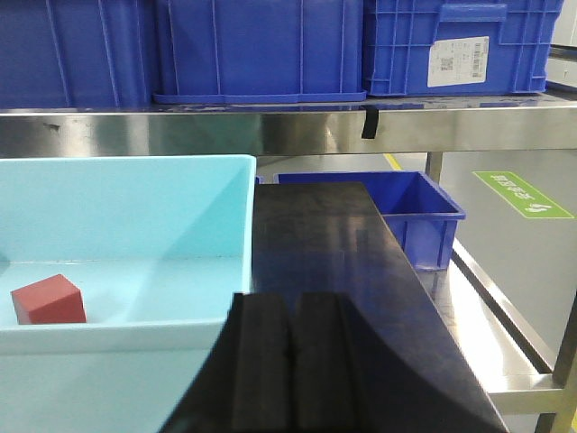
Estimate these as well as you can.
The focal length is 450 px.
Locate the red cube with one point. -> (47, 299)
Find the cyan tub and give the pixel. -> (136, 207)
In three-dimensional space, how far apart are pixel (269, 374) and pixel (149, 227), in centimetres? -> 36.0cm
